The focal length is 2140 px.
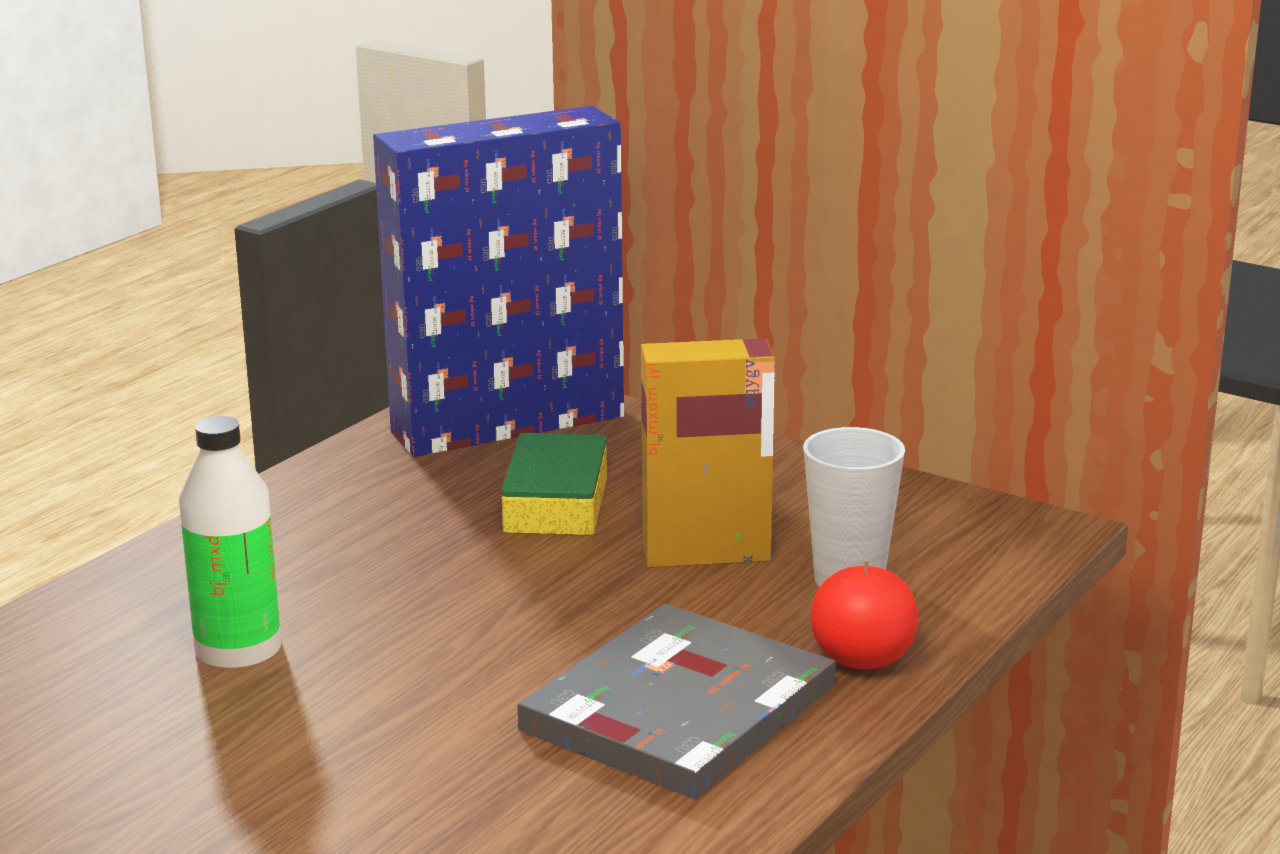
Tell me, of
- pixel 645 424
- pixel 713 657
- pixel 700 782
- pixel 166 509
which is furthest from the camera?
pixel 166 509

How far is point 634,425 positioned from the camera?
1.896 m

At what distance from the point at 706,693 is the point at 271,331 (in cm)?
149.1

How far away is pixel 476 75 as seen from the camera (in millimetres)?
4435

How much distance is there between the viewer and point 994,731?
2.028 metres

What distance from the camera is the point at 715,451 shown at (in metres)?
1.613

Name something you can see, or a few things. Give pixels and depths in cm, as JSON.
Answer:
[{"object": "box", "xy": [677, 699], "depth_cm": 142.9}]

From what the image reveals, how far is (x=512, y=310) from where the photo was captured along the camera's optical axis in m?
1.826

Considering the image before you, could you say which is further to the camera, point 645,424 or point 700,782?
point 645,424

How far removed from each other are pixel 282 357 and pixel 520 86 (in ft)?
7.966

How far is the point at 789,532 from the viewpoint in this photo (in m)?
1.701

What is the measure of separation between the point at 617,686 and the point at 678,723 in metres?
0.062

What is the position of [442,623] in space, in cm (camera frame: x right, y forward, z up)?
(-14.5, 157.0, -14.4)

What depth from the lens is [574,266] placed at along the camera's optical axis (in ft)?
6.022

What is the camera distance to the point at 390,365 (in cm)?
185.0

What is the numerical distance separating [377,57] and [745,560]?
3076 millimetres

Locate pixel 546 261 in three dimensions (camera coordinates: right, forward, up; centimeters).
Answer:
(-7.9, 182.2, 14.1)

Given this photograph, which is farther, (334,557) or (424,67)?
(424,67)
